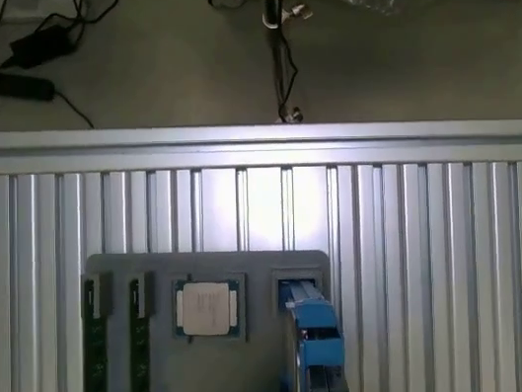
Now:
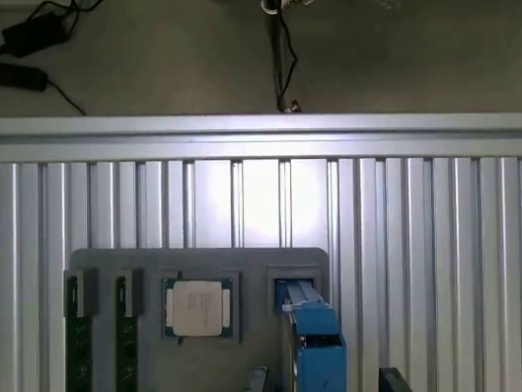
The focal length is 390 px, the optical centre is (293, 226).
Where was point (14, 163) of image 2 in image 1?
[32, 174]
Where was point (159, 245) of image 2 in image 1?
[169, 249]
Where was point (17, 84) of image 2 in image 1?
[25, 95]
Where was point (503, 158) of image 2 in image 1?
[494, 163]
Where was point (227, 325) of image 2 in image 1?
[234, 324]
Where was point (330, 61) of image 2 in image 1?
[330, 68]
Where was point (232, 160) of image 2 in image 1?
[237, 168]
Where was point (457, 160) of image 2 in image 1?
[450, 165]
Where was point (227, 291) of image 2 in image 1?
[234, 292]
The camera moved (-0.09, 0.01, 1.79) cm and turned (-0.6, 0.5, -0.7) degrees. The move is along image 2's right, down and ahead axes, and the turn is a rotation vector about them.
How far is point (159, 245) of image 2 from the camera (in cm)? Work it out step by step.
Match in image 1: (169, 249)
Lens distortion: small
Without the rotation = (169, 249) rotated by (0.6, -0.5, 0.7) degrees = (165, 243)
Disparity in x = 165 - 159 = 6 px, too small to triangulate
Depth ≈ 31.3 cm
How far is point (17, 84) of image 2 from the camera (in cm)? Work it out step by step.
Match in image 1: (25, 95)
Lens distortion: small
Without the rotation = (25, 95) rotated by (0.6, -0.5, 0.7) degrees = (21, 86)
Disparity in x = 21 - 17 = 4 px, too small to triangulate
Depth ≈ 113.0 cm
